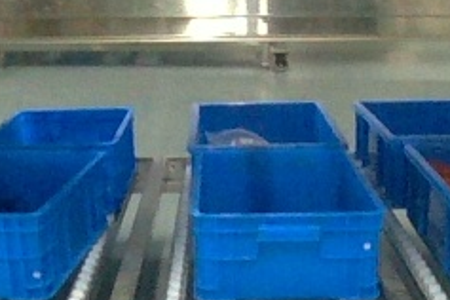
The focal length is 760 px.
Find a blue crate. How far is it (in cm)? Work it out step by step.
Position in the image: (261, 257)
Endpoints: (192, 225), (382, 223)
Size in the image = √((382 − 192)² + (225 − 223)²) = 190 px
Real size ≈ 30.7 cm
Distance from the camera = focal length × real size ÷ size in the image = 760 × 30.7 ÷ 190 = 122.8 cm
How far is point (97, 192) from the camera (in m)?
1.574
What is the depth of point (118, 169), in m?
1.749
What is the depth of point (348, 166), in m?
1.501
